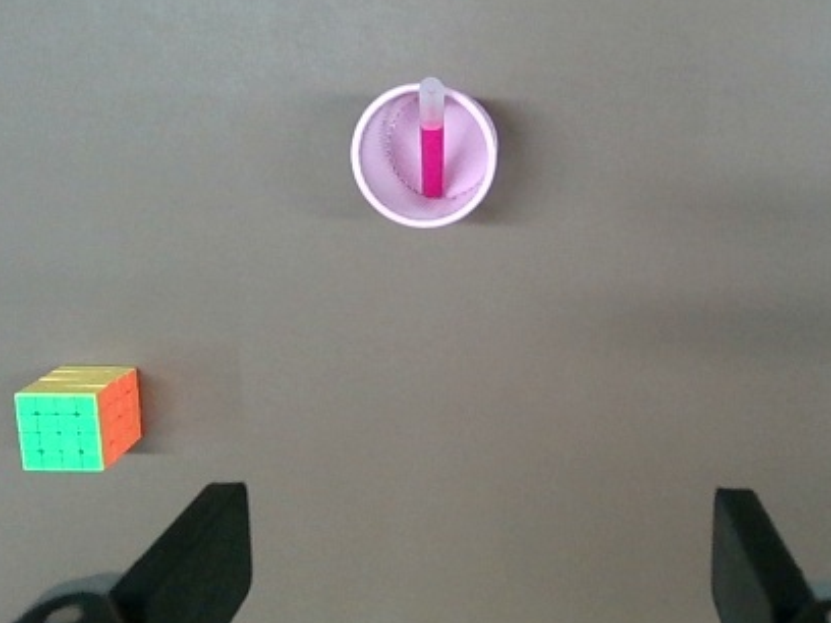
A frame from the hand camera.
Q1. Can you tell me the distance from the gripper's fingers to the pink cup at pixel (373,178)?
A1. 0.384 metres away.

Q2. Distance from the jaw tips to the pink marker at pixel (430,147) along the approach axis?
A2. Close to 0.365 metres.

Q3. Is the pink marker at pixel (430,147) further left than the gripper is? (Y/N)
A3. Y

